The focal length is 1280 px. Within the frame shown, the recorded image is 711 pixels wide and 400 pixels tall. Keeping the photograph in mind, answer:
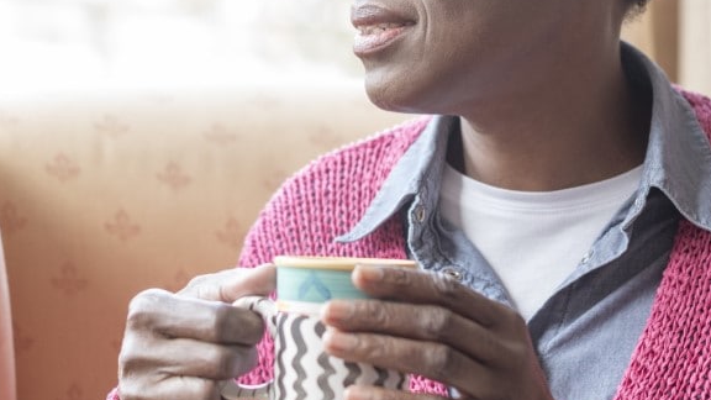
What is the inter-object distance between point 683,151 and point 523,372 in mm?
469

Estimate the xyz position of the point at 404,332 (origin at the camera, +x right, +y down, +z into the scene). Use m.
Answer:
(0.03, 0.08, 0.81)

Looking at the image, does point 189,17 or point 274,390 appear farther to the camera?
point 189,17

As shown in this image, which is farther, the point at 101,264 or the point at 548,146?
the point at 101,264

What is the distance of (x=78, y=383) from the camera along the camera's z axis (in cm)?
152

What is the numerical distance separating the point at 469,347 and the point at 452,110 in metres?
0.43

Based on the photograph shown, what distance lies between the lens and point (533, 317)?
120 centimetres

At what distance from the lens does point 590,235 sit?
125cm

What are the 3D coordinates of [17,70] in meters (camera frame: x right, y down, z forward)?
(-0.55, -0.21, 2.05)

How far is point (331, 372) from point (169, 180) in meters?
0.80

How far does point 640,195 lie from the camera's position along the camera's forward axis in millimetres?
1210

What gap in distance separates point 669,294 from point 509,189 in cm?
20

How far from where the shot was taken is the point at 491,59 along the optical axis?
3.87 feet

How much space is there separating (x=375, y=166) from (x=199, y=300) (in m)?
0.48

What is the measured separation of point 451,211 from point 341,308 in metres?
0.52

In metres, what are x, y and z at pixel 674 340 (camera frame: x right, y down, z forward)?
(0.27, 0.12, 1.15)

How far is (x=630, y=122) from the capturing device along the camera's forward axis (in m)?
1.33

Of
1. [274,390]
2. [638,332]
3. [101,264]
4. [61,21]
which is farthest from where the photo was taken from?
[61,21]

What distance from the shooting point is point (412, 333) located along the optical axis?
81 cm

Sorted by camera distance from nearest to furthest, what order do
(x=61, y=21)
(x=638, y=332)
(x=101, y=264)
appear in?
1. (x=638, y=332)
2. (x=101, y=264)
3. (x=61, y=21)

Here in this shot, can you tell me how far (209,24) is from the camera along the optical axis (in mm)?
2159

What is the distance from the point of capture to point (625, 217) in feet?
3.99

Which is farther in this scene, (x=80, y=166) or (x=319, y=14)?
(x=319, y=14)
